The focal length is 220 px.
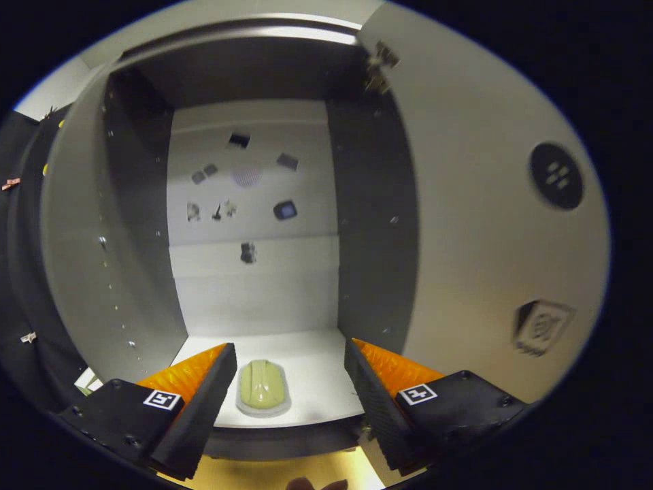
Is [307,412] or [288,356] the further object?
[288,356]

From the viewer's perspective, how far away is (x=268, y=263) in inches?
17.49

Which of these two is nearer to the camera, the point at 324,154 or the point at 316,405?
the point at 316,405

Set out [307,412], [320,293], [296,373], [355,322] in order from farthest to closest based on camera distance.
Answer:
[320,293], [355,322], [296,373], [307,412]

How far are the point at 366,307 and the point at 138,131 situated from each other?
0.518 meters

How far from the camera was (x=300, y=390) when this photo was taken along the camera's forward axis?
0.857 feet

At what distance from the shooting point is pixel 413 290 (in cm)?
23.5

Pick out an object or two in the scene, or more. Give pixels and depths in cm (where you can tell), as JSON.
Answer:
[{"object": "hexagonal sticker", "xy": [542, 327]}, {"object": "cabinet", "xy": [257, 286], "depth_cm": 44.0}]

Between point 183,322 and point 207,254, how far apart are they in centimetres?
18.7

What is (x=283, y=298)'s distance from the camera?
0.457 meters

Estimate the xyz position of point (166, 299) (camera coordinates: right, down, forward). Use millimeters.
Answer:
(-300, 118, 333)

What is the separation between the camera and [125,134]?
18.5cm

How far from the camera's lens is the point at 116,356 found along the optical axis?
0.461 feet

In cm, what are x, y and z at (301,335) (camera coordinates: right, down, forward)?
(-4.9, 22.9, 45.3)

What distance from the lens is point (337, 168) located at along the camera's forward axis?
0.444 m

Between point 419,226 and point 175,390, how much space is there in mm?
253

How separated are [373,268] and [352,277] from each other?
0.278ft

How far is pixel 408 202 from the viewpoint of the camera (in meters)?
0.237
